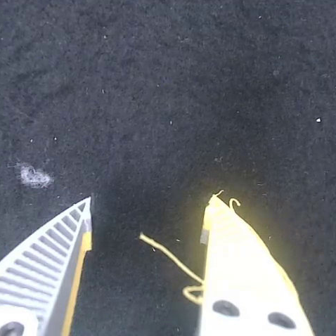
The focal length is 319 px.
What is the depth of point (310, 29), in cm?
16.8
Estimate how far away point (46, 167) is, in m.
0.143
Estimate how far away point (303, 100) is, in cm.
16.6
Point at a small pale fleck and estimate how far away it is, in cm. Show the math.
Location: (34, 176)
Edges: (16, 170), (49, 184)
Apparent size = √((49 - 16)² + (184 - 170)²) = 36 px
Physical size ≈ 1.6 cm
Depth = focal length × physical size / apparent size = 319 × 1.6 / 36 = 14.2 cm
